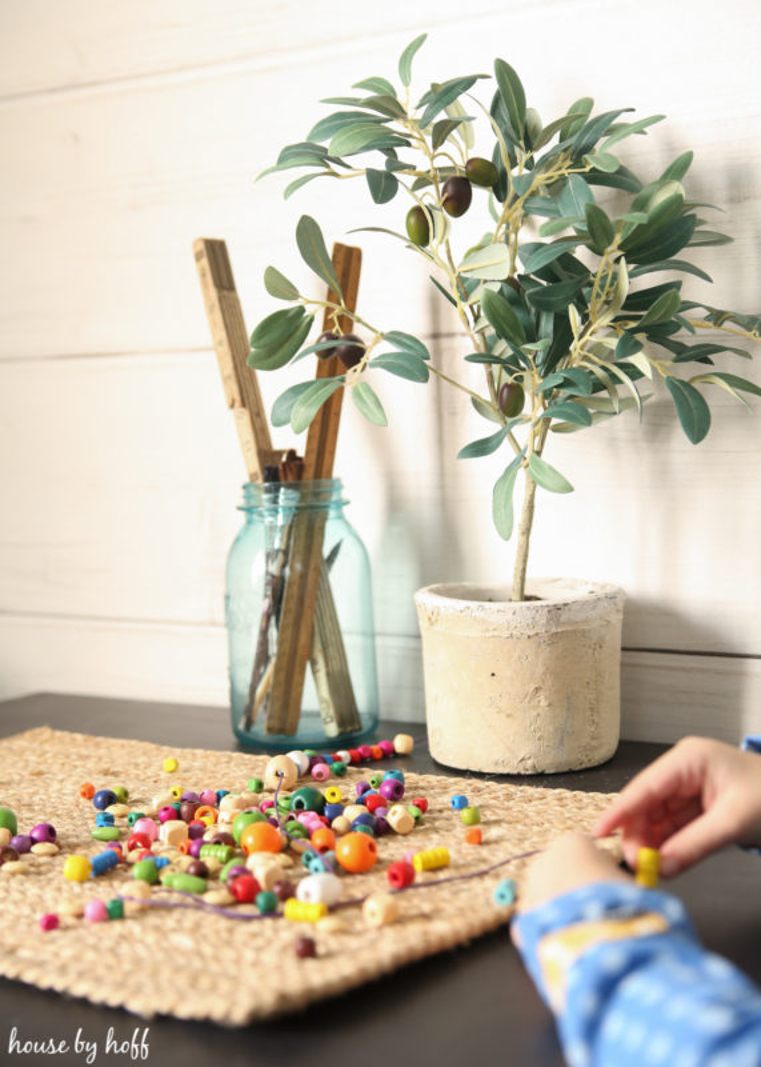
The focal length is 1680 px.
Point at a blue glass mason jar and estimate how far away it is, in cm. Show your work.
Pixel: (300, 620)
Edge pixels: (292, 482), (305, 746)
Span in the image = sqrt((305 - 292)^2 + (746 - 482)^2) = 264 px
Actual span ≈ 18.5 cm
Depth = focal length * actual span / span in the image = 1680 * 18.5 / 264 = 117.7 cm
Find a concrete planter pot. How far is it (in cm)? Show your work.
Pixel: (521, 675)
Edge pixels: (425, 672), (620, 680)
Span in the image = sqrt((620 - 425)^2 + (680 - 672)^2) = 195 px
Actual span ≈ 12.3 cm
Depth = focal length * actual span / span in the image = 1680 * 12.3 / 195 = 106.0 cm
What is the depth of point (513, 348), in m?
1.05
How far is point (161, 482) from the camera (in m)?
1.37
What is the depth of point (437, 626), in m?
1.08
